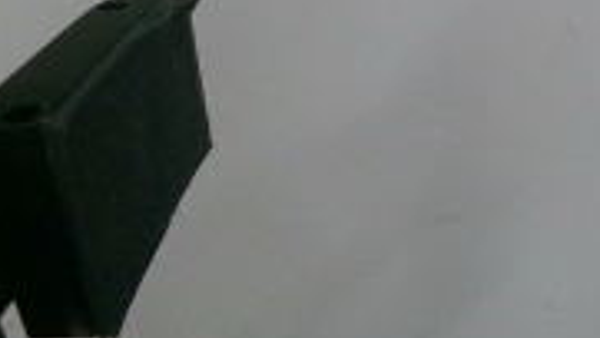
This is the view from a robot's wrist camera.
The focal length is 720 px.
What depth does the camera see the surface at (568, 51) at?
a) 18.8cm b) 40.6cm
a

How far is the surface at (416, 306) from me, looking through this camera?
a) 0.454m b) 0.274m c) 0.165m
c

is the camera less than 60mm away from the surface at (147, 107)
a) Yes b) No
b

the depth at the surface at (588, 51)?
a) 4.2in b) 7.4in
b

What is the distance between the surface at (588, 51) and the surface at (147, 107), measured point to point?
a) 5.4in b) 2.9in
a

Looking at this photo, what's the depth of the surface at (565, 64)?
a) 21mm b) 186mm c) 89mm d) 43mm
b

